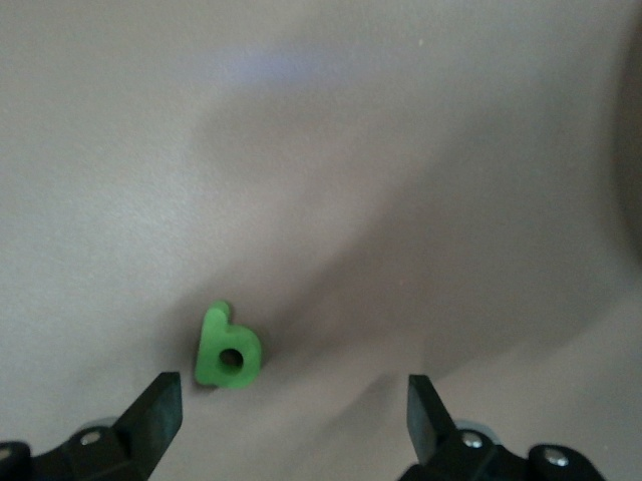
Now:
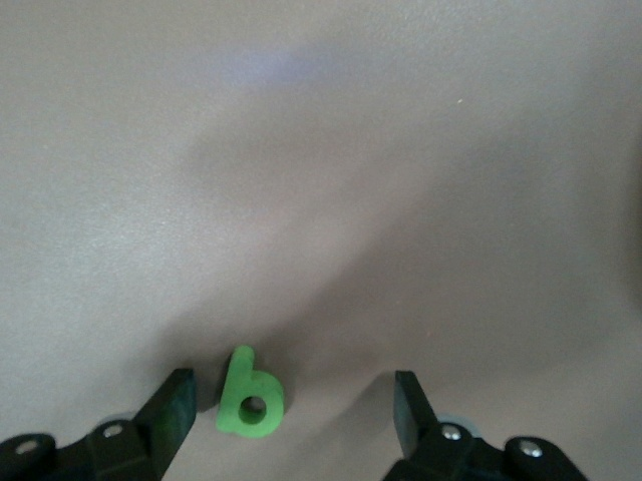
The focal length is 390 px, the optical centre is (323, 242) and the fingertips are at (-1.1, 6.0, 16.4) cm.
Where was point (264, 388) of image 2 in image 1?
[239, 341]
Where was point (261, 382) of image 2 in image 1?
[236, 335]
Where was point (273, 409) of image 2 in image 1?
[250, 360]
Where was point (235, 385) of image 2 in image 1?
[210, 338]
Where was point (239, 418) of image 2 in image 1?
[217, 369]
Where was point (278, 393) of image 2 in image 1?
[254, 345]
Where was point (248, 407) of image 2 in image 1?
[225, 358]
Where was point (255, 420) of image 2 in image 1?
[233, 371]
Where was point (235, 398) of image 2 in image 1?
[212, 351]
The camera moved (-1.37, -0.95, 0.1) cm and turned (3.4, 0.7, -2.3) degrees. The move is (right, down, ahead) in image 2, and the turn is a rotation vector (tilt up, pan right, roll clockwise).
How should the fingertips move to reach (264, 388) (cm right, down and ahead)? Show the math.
Match in image 1: (239, 341)
Lens distortion: small
With the camera's turn undone = (239, 341) rotated by (-3.4, -0.7, 2.3) degrees = (228, 363)
Parallax in x = 228 - 264 = -36 px
Pixels from centre = 228 - 323 = -95 px
Depth = (focal length * move right - pixels from centre * move ahead) / parallax = (390 * (-1.37) - (-95) * 0.1) / (-36) = (-534.3 - (-9.5)) / (-36) = -524.8 / (-36) = 14.6 cm
Right of the camera = (x - centre x) * depth / focal length = (264 - 323) * 14.6 / 390 = -2.2 cm
Down from the camera = (y - centre y) * depth / focal length = (388 - 242) * 14.6 / 390 = 5.5 cm
Offset = (right, down, depth) - fingertips = (-2.2, 5.5, 14.6) - (-1.1, 6.0, 16.4) = (-1.1, -0.5, -1.8) cm
Would closing now pinch that exact spot? yes
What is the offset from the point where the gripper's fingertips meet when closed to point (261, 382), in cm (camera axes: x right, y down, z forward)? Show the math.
Match in image 1: (236, 335)
Lens distortion: small
With the camera's turn undone = (236, 335) rotated by (-3.4, -0.7, 2.3) degrees = (225, 356)
Parallax in x = 225 - 261 = -36 px
Pixels from centre = 225 - 323 = -98 px
Depth = (focal length * move right - pixels from centre * move ahead) / parallax = (390 * (-1.37) - (-98) * 0.1) / (-36) = (-534.3 - (-9.8)) / (-36) = -524.5 / (-36) = 14.6 cm
Right of the camera = (x - centre x) * depth / focal length = (261 - 323) * 14.6 / 390 = -2.3 cm
Down from the camera = (y - centre y) * depth / focal length = (382 - 242) * 14.6 / 390 = 5.2 cm
Offset = (right, down, depth) - fingertips = (-2.3, 5.2, 14.6) - (-1.1, 6.0, 16.4) = (-1.2, -0.8, -1.8) cm
Would closing now pinch that exact spot? yes
